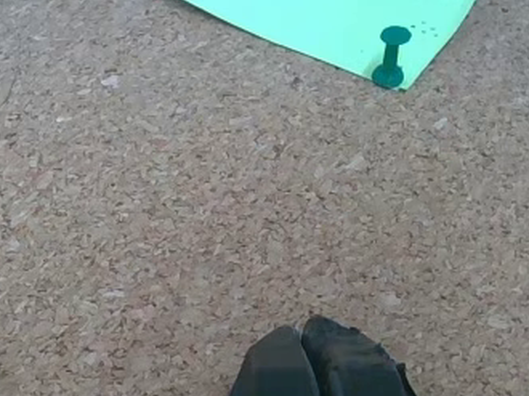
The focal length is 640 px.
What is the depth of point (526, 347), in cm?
11.0
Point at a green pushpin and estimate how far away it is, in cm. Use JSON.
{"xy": [391, 60], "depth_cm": 15.2}
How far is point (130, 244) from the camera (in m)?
0.119
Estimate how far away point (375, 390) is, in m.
0.077
